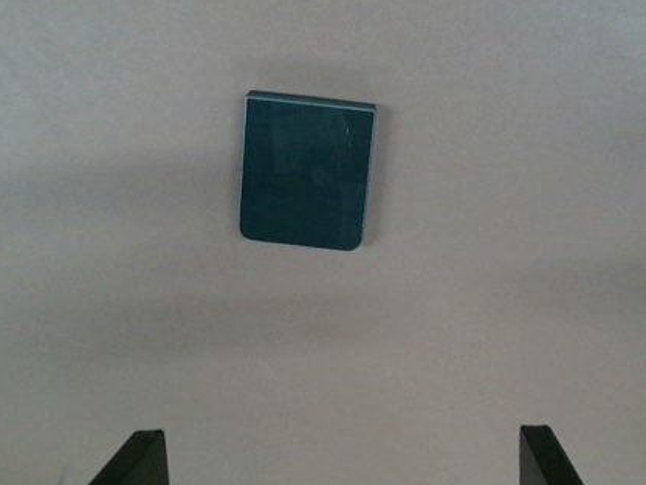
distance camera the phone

33.6 centimeters

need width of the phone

7.1 centimeters

